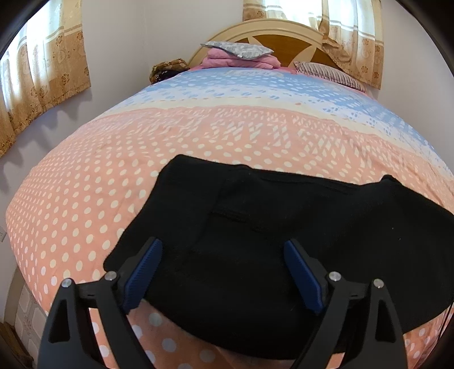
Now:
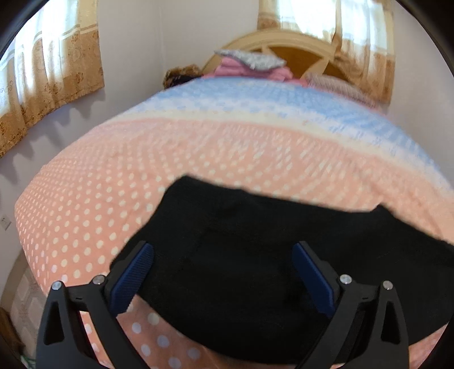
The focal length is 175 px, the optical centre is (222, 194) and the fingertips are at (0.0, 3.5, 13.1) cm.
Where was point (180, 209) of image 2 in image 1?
[176, 189]
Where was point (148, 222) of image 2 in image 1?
[142, 210]
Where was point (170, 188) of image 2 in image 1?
[164, 170]
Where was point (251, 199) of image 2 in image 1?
[255, 176]
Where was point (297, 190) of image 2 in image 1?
[299, 166]
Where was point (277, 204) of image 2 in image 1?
[281, 181]
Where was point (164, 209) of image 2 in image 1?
[159, 195]
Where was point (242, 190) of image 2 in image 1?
[243, 166]
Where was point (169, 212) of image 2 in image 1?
[165, 197]
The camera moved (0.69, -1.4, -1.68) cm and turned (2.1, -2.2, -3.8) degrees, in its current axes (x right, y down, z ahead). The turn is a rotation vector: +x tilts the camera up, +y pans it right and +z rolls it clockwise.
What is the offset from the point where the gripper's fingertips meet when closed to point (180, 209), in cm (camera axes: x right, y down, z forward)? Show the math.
Same point in image 1: (176, 189)
Lens distortion: small
With the camera's turn undone = (176, 189) rotated by (-2.1, 2.2, 3.8) degrees = (183, 193)
Shift in y = 193 - 209 = -16 px
Pixels from centre = 193 - 194 = -1 px
Depth = (focal length · move down - pixels from centre · move ahead) / shift = (175 · (-1.4) - (-1) · (-1.68)) / (-16) = (-245 - 1.68) / (-16) = -246.68 / (-16) = 15.4 cm
Right of the camera = (x - centre x) · depth / focal length = (180 - 222) · 15.4 / 175 = -3.7 cm
Down from the camera = (y - centre y) · depth / focal length = (209 - 194) · 15.4 / 175 = 1.3 cm
From the fingertips = (right, down, depth) - fingertips = (-3.7, 1.3, 15.4) - (0.0, 3.5, 13.1) = (-3.7, -2.2, 2.3) cm
Would the fingertips close on that exact spot? no
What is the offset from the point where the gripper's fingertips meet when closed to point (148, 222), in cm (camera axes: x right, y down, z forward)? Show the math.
Same point in image 1: (142, 210)
Lens distortion: too large to triangulate
Estimated depth ≈ 14.6 cm
Right of the camera ≈ -6.6 cm
Down from the camera ≈ 2.5 cm
From the fingertips = (right, down, depth) - fingertips = (-6.6, 2.5, 14.6) - (0.0, 3.5, 13.1) = (-6.6, -1.0, 1.5) cm
Would the fingertips close on that exact spot? no
